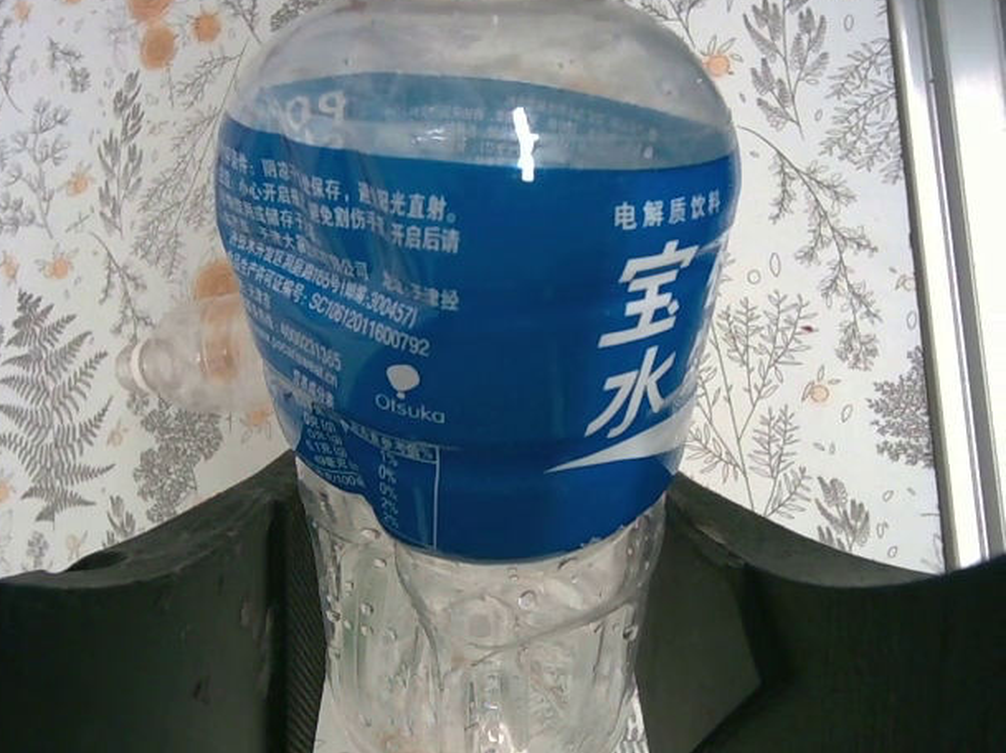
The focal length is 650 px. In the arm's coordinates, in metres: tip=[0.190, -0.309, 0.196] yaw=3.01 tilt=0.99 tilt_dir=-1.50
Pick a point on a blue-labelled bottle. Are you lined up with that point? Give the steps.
Blue-labelled bottle: at (478, 326)
Spot straight below the gripper: (587, 427)
Offset right in the picture ≈ 0.027 m, after correcting for the viewing angle (in raw pixels, the point is left of the landing spot)
Offset up in the picture ≈ 0.014 m
Picture right, in the arm's axes = (cos(yaw), sin(yaw)) = (cos(3.01), sin(3.01)) = (-0.991, 0.131)
Picture up, in the arm's axes = (-sin(yaw), cos(yaw)) = (-0.131, -0.991)
Move = offset right × picture right + offset up × picture up = 0.027 × (-0.991, 0.131) + 0.014 × (-0.131, -0.991) = (-0.029, -0.010) m
Goal = tip + move = (0.190, -0.309) + (-0.029, -0.010) = (0.161, -0.319) m
Distance to move = √((-0.029)² + (-0.010)²) = 0.031 m
Lined up (within 0.02 m)? 0.031 ≥ 0.02, so no
